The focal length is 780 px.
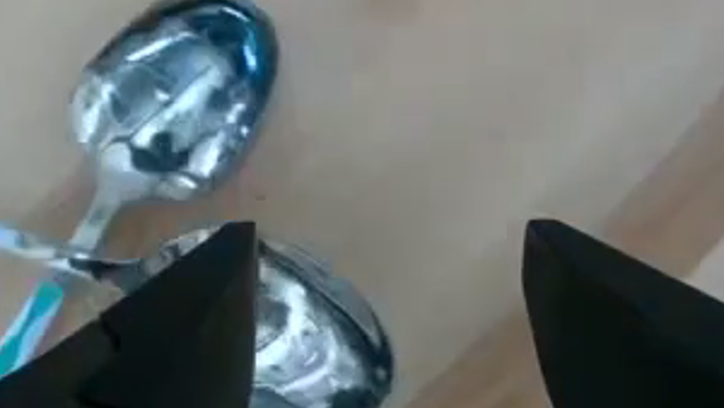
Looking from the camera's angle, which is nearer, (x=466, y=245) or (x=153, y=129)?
(x=153, y=129)

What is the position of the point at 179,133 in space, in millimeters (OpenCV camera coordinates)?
(-44, -17, 187)

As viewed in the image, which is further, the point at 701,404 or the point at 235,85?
the point at 235,85

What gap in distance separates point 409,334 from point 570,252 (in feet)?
0.383

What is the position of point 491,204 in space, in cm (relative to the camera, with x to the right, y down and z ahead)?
(3.3, -0.1, 20.8)

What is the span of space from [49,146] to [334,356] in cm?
9.2

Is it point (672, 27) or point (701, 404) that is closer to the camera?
point (701, 404)

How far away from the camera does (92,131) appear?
0.592 feet

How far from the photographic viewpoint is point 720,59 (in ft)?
0.692

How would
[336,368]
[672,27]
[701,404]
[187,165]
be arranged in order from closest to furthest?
[701,404] → [336,368] → [187,165] → [672,27]

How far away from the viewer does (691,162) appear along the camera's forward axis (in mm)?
213

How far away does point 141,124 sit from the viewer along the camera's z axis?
0.600 ft

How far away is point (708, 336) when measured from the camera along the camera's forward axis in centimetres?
7.4

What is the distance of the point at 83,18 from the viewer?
0.633 ft

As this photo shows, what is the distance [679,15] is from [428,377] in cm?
11.7

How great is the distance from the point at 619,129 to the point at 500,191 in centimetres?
3.6

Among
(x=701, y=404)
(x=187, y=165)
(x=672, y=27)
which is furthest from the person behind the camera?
(x=672, y=27)

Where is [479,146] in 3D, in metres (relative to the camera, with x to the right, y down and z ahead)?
(0.030, -0.016, 0.206)

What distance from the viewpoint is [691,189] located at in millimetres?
213

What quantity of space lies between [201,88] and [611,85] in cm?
10.7

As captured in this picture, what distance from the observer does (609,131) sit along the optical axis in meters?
0.210

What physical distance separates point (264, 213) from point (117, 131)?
4.3 centimetres

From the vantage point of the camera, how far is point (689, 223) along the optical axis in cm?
21.4
